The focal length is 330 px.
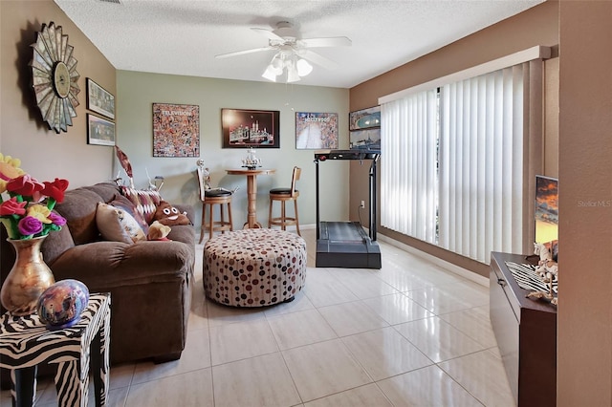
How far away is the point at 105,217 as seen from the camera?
2125mm

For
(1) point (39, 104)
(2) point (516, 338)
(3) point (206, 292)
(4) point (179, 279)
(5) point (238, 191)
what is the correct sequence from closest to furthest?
(2) point (516, 338) < (4) point (179, 279) < (1) point (39, 104) < (3) point (206, 292) < (5) point (238, 191)

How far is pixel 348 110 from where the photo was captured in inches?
220

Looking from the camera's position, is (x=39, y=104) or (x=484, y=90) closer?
(x=39, y=104)

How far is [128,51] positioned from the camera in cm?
362

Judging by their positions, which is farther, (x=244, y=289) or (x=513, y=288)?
(x=244, y=289)

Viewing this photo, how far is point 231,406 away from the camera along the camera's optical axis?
1.56m

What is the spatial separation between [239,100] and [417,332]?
4.07 metres

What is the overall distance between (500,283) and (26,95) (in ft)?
10.6

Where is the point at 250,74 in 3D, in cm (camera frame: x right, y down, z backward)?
(-79, -182, -458)

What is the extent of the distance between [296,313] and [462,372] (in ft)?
3.89

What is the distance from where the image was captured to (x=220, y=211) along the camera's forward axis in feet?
16.3

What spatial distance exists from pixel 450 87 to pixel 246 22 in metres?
2.11

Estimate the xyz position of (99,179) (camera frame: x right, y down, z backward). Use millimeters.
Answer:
(-2326, -275, -3684)

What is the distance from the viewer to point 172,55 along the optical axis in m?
3.78

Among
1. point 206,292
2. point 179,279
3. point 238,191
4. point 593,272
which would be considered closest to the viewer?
point 593,272

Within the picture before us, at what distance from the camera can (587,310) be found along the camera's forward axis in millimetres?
806

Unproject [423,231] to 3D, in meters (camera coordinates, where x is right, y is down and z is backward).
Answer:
(1.40, 0.34, -3.91)

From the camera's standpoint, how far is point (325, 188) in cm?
560

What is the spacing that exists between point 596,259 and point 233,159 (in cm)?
470

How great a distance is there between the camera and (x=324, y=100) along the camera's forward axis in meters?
5.41

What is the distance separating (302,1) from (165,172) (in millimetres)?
3178

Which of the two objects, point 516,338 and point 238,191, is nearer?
point 516,338
